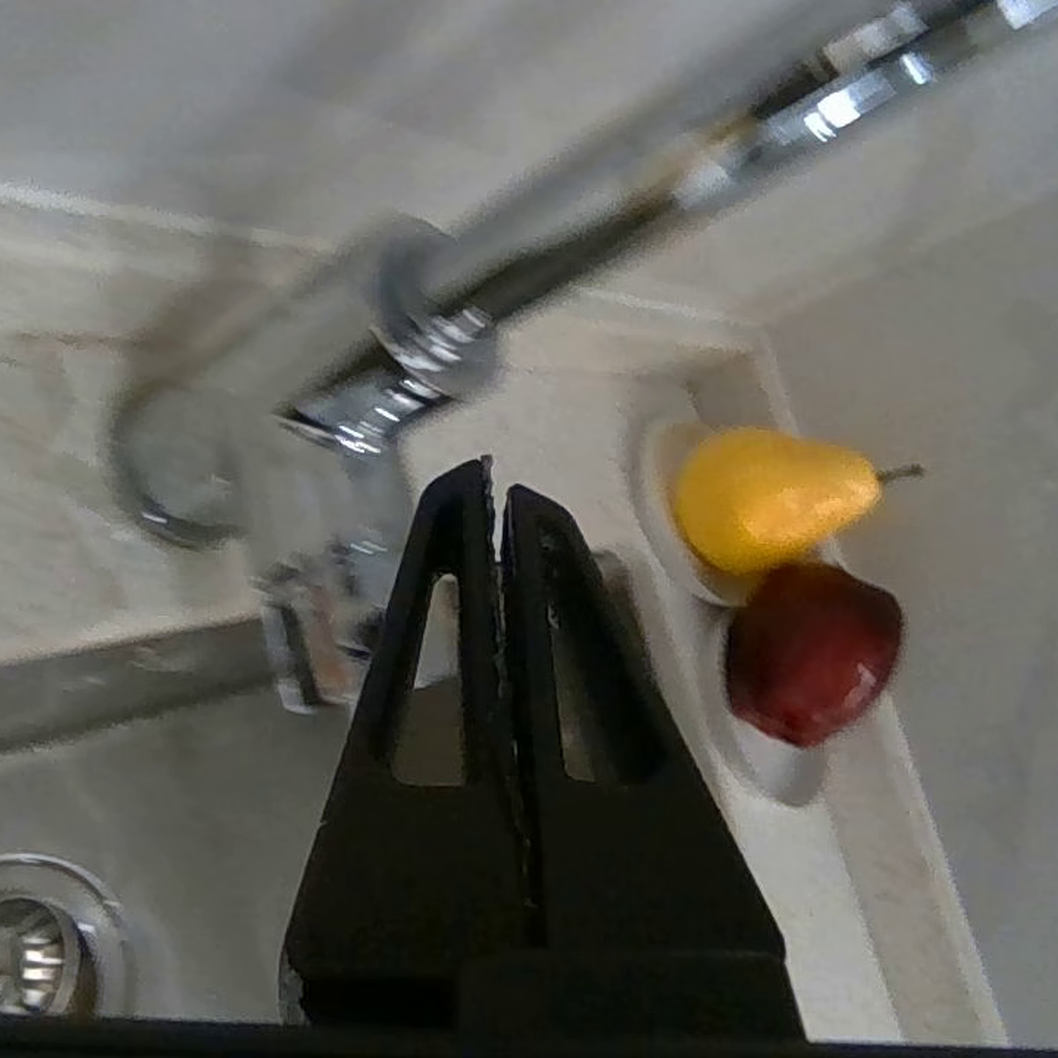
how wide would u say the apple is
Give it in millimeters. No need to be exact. Around 75 mm, I'd say.
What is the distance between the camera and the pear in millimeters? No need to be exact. 461 mm or so.
